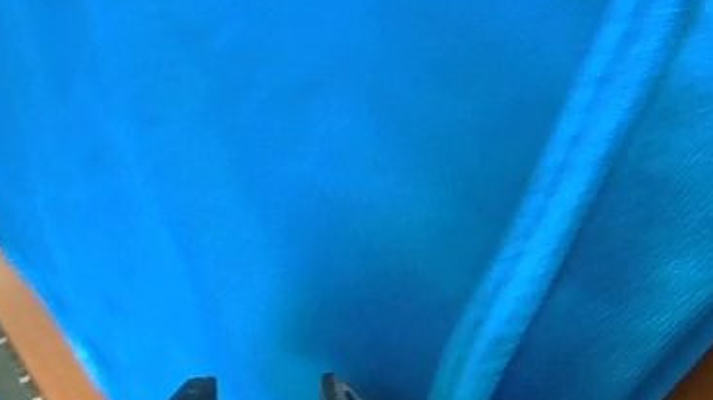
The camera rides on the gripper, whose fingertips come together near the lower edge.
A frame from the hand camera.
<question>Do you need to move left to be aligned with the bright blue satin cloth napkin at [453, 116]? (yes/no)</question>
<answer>No</answer>
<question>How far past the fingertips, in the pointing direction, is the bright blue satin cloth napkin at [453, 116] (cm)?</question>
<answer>0.8 centimetres</answer>
